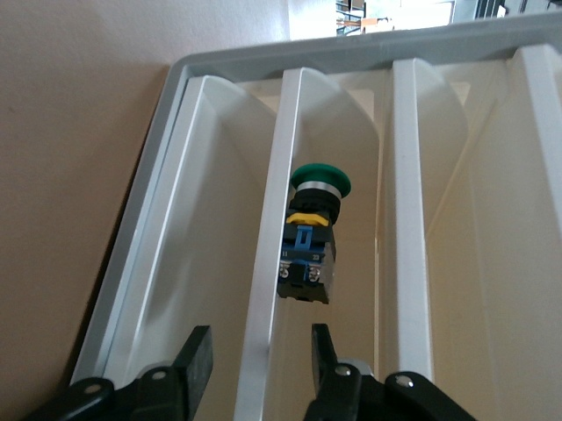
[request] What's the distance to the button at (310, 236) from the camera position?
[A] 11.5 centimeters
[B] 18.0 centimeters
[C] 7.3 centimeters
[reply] [B]
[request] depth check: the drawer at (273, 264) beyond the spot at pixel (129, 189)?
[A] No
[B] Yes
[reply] [A]
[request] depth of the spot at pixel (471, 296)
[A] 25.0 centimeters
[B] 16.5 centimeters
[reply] [A]
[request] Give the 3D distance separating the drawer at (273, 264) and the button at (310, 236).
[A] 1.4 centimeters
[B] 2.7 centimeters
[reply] [B]
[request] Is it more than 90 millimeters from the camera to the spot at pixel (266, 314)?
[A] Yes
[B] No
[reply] [A]
